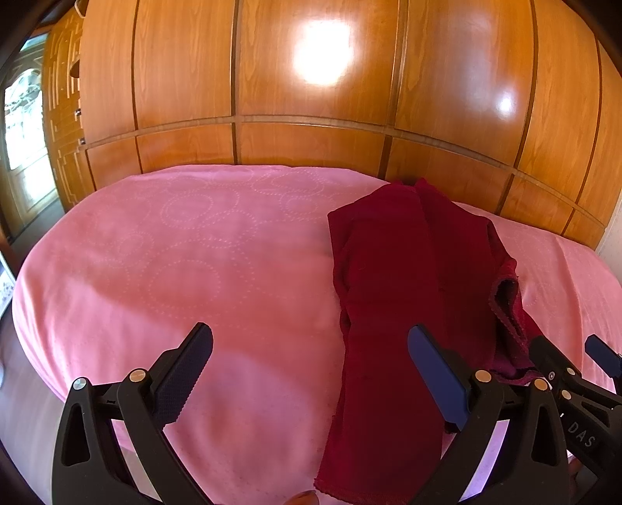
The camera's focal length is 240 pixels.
point 203,170 range from camera: 59.5 centimeters
measured distance point 229,419 to point 498,151: 86.3 centimeters
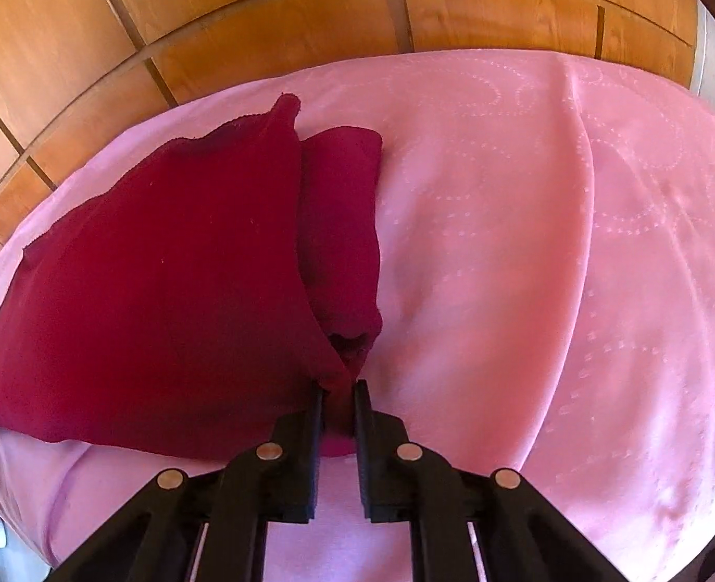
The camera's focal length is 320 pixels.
point 494,87 range from camera: 23.8 centimeters
measured distance point 341,324 to point 265,215: 6.2 centimeters
